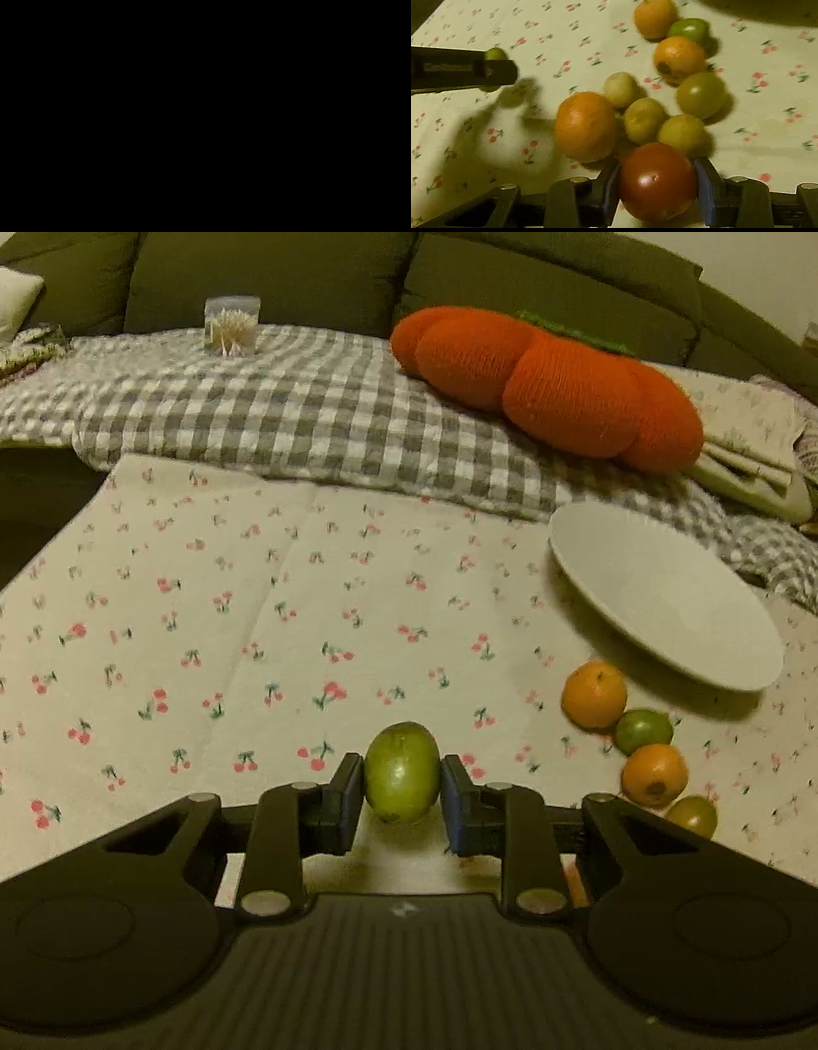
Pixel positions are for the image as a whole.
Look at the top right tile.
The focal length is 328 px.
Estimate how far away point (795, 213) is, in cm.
8.2
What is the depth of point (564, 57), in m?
0.27
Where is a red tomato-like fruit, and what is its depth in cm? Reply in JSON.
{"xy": [657, 180], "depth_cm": 11.8}
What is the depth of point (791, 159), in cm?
16.9
